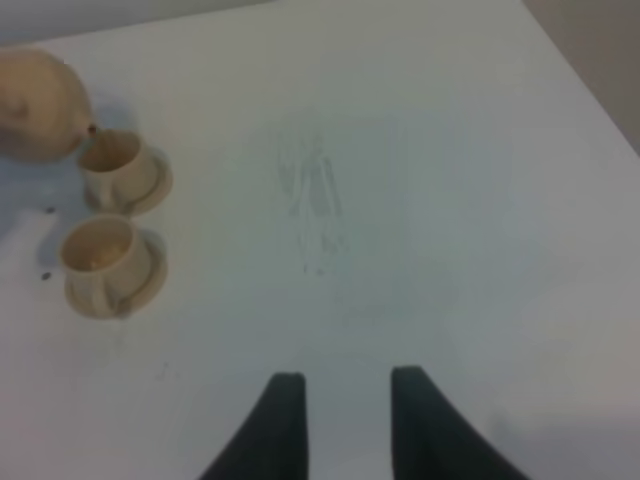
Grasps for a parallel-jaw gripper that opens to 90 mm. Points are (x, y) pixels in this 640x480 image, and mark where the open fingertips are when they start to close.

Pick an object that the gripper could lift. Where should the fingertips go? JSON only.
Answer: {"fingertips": [[57, 291], [160, 238]]}

